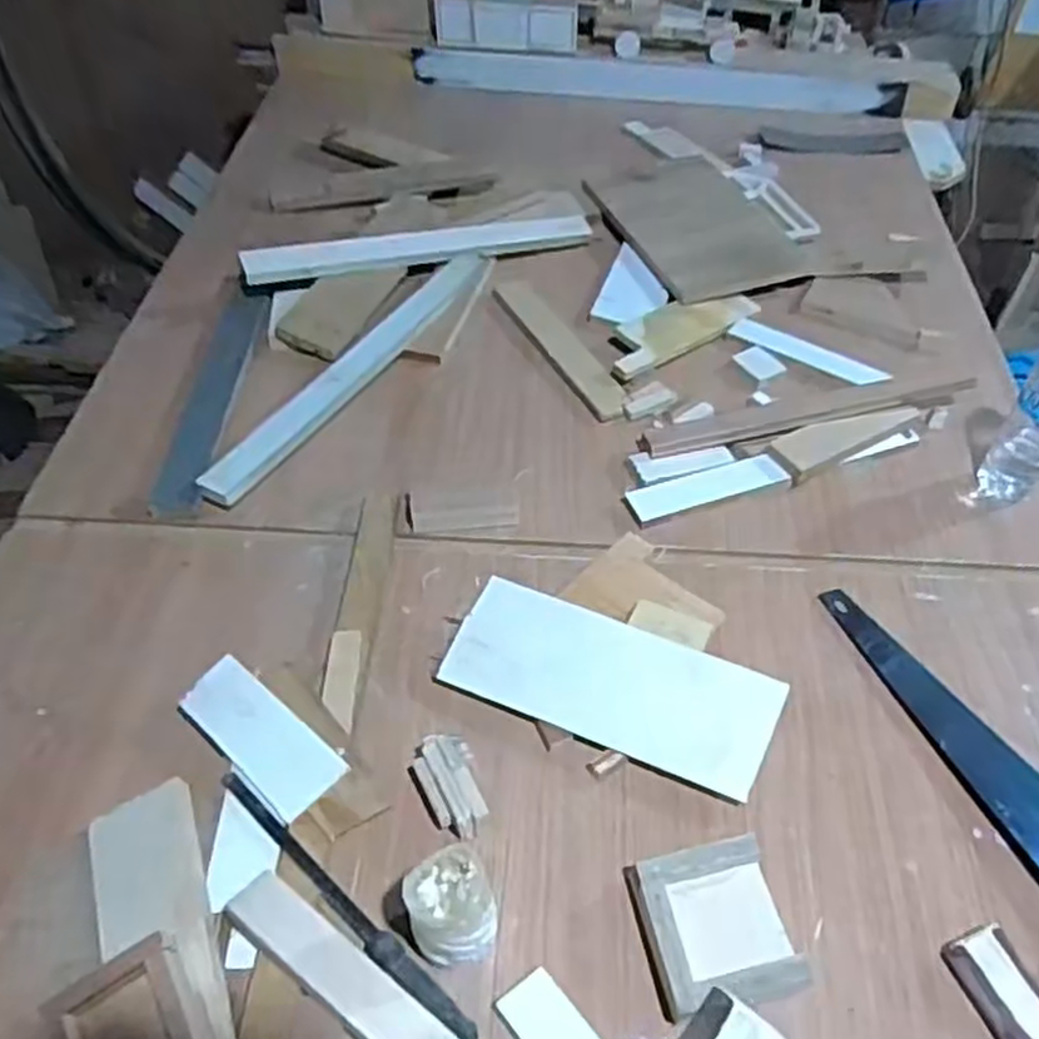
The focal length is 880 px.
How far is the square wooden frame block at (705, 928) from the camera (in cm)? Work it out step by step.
Edges: (702, 844), (749, 1005)
Actual size ≈ 13.5 cm
Size in the image = √((749 - 702)² + (1005 - 844)²) = 168 px
Distance from the camera = focal length · actual size / size in the image = 880 · 13.5 / 168 = 70.7 cm
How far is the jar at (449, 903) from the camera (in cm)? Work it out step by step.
Edges: (441, 848), (474, 962)
Actual size ≈ 9.0 cm
Size in the image = √((474 - 441)² + (962 - 848)²) = 119 px
Distance from the camera = focal length · actual size / size in the image = 880 · 9.0 / 119 = 66.6 cm
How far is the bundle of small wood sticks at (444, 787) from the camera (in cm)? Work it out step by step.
Edges: (428, 735), (472, 838)
Actual size ≈ 9.6 cm
Size in the image = √((472 - 428)² + (838 - 735)²) = 112 px
Distance from the camera = focal length · actual size / size in the image = 880 · 9.6 / 112 = 75.4 cm
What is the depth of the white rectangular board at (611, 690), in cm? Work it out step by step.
Edges: (461, 621), (769, 746)
Actual size ≈ 31.0 cm
Size in the image = √((769 - 461)² + (746 - 621)²) = 332 px
Distance from the camera = focal length · actual size / size in the image = 880 · 31.0 / 332 = 82.2 cm
